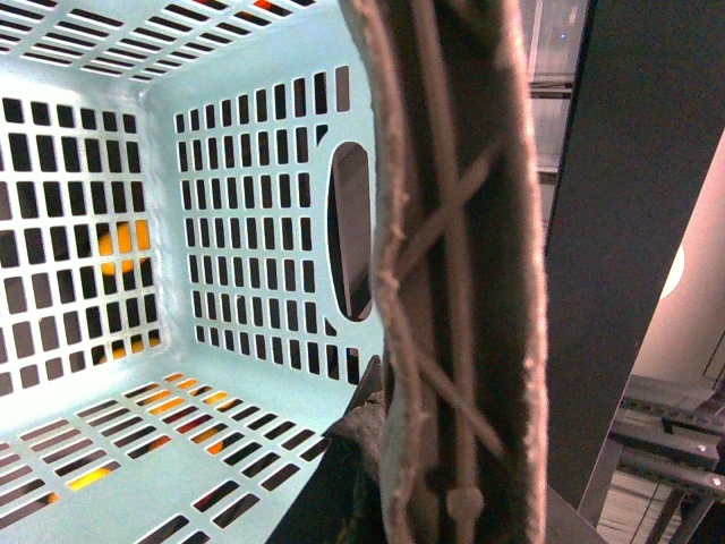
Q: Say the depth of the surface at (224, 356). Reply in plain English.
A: Maybe 331 mm.
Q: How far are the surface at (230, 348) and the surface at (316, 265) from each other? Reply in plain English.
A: Roughly 106 mm.
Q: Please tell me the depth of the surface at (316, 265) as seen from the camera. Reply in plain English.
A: About 277 mm.
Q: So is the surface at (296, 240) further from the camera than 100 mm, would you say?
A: yes
